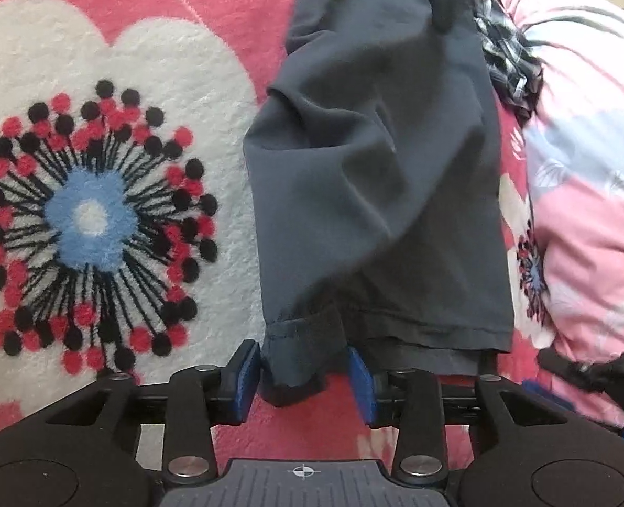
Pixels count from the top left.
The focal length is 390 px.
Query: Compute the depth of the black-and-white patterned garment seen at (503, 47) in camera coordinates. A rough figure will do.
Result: 0.48 metres
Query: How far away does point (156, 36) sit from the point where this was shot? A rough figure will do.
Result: 0.19 metres
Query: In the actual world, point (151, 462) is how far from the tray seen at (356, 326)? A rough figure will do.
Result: I don't see any tray in this image.
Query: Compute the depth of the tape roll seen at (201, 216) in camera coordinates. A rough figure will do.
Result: I can't answer that: there isn't a tape roll in the photo.
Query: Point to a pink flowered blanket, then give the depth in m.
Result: (42, 21), 0.15 metres
